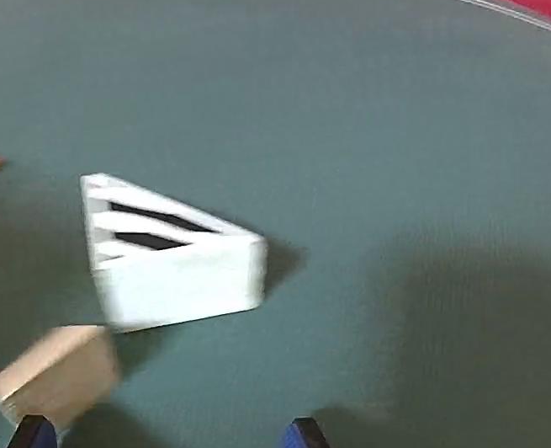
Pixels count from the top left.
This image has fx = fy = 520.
The depth of point (225, 66) is 270 millimetres.
The photo places point (77, 51) at a depth of 282 millimetres.
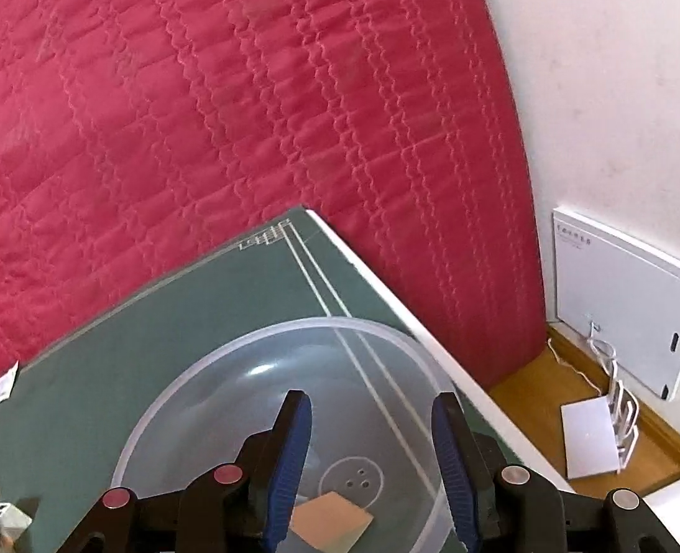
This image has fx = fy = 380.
The depth of point (65, 289) is 574 millimetres.
The photo places point (570, 288) at a depth of 817 millimetres.
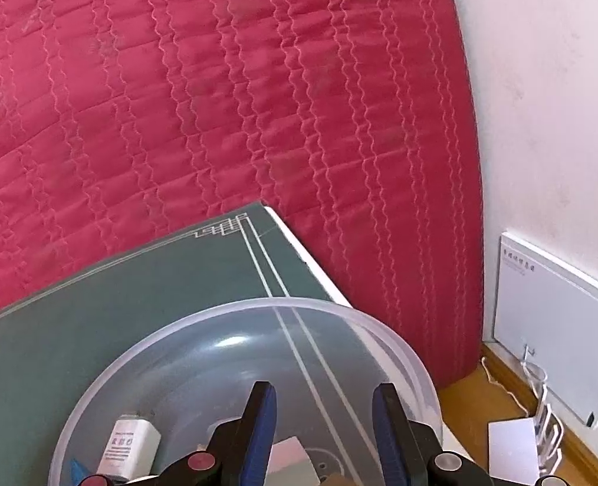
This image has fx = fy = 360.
The depth of point (298, 61) is 587 millimetres.
The photo places point (321, 39) at a depth of 582 millimetres.
